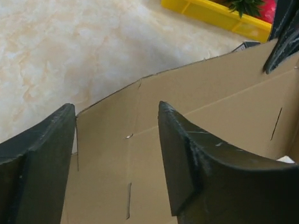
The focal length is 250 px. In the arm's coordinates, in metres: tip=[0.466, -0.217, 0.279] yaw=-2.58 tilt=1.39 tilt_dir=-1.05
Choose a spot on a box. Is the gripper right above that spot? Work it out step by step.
Box: pixel (194, 102)
Going straight down, the gripper lands at: (103, 132)
Offset right in the picture ≈ 0.090 m
Offset up in the picture ≈ 0.040 m
Picture right, in the arm's axes = (cos(yaw), sin(yaw)) = (cos(-2.58), sin(-2.58)) = (-0.846, -0.533)
Picture up, in the arm's axes = (-sin(yaw), cos(yaw)) = (0.533, -0.846)
Move = offset right × picture right + offset up × picture up = 0.090 × (-0.846, -0.533) + 0.040 × (0.533, -0.846) = (-0.055, -0.082) m
Target = tip + move = (0.466, -0.217) + (-0.055, -0.082) = (0.411, -0.299) m
Length of the move = √((-0.055)² + (-0.082)²) = 0.099 m
Lined up (within 0.02 m)? 0.099 ≥ 0.02, so no
